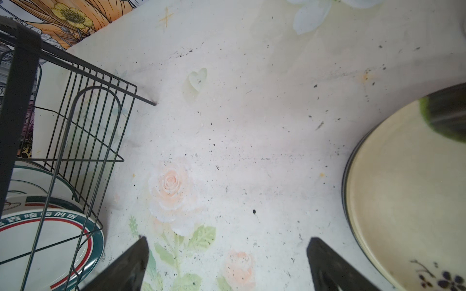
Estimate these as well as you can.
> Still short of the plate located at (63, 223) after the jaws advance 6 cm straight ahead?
Yes
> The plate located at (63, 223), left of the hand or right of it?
Left.
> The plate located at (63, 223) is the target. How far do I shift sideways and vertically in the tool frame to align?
26.1 cm to the left, 12.3 cm down.
